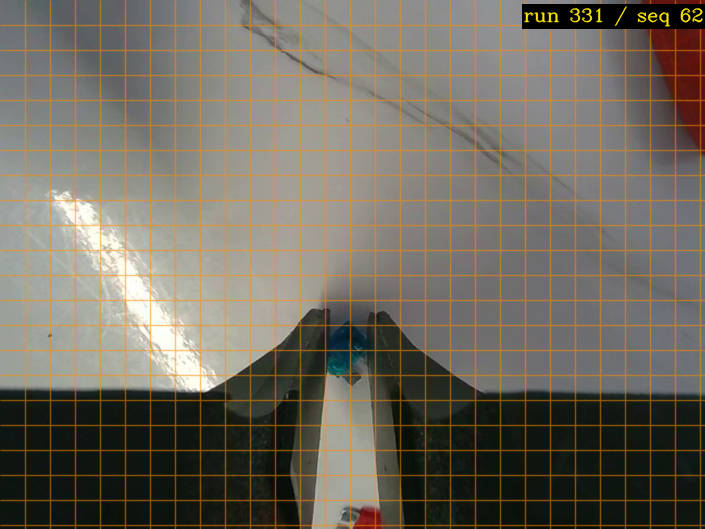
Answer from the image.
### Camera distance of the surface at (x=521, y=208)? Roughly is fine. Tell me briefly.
That's 6in.

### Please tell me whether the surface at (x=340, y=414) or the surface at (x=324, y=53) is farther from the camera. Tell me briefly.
The surface at (x=340, y=414) is more distant.

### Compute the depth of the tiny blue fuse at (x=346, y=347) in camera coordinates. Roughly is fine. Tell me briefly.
6in or so.

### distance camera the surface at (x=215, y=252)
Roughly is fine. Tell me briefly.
Looks like 6in.

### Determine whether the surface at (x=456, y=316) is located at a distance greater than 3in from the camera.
yep

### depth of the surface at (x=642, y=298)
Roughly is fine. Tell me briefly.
Depth: 6in.

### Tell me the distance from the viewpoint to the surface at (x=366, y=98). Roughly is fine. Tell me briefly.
The surface at (x=366, y=98) sits about 5in away.

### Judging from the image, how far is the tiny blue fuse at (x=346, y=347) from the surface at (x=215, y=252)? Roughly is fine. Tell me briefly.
Straight line: 2in.

